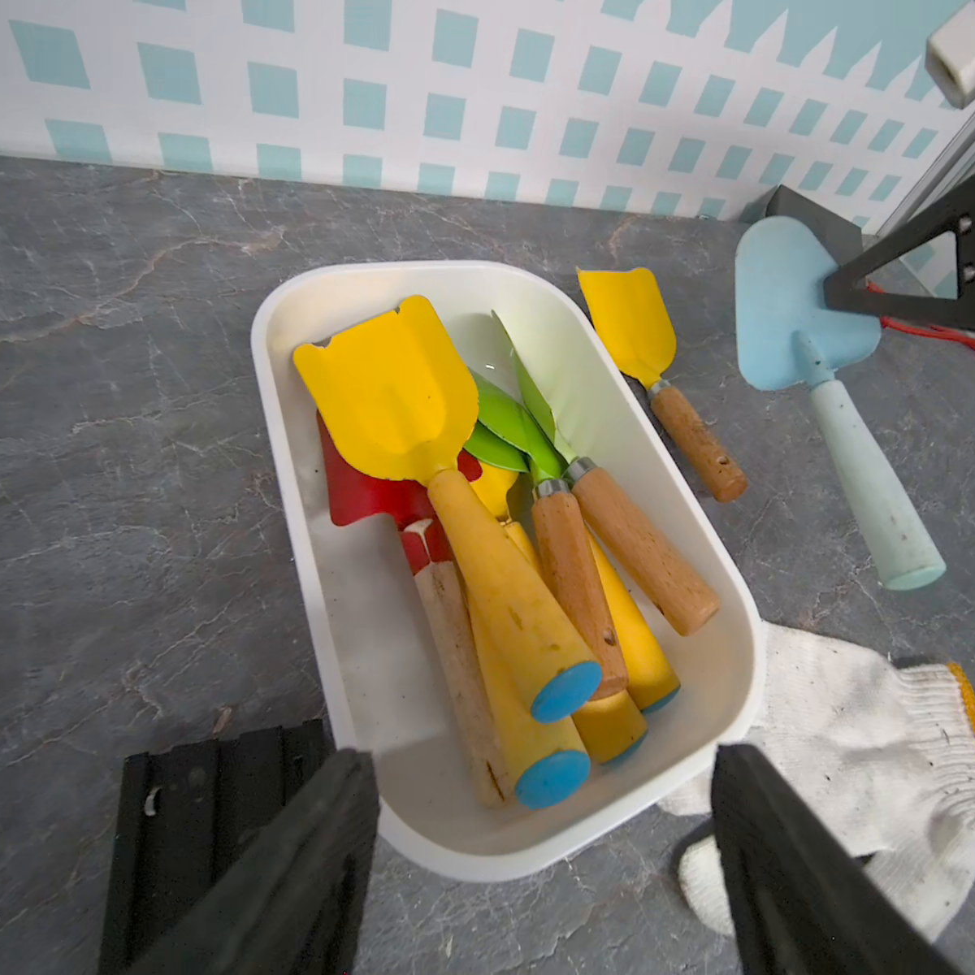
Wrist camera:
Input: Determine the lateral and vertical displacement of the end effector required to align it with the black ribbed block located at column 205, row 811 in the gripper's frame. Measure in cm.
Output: The in-plane displacement from the gripper axis to the black ribbed block located at column 205, row 811 amounts to 10.5 centimeters left and 7.9 centimeters down.
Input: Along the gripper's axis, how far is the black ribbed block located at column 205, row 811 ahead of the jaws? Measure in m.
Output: Along the gripper's pointing direction, the black ribbed block located at column 205, row 811 lies ahead of the fingertips by 0.046 meters.
